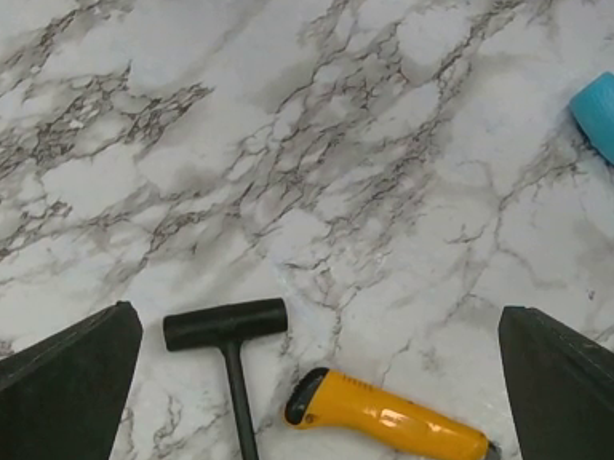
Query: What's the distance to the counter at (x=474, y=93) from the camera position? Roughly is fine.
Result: I'd say 0.47 metres.
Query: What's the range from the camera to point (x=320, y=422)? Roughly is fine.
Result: Approximately 0.36 metres.
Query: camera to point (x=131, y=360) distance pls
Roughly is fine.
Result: Estimated at 0.15 metres.
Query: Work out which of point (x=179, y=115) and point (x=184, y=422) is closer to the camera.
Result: Looks like point (x=184, y=422).
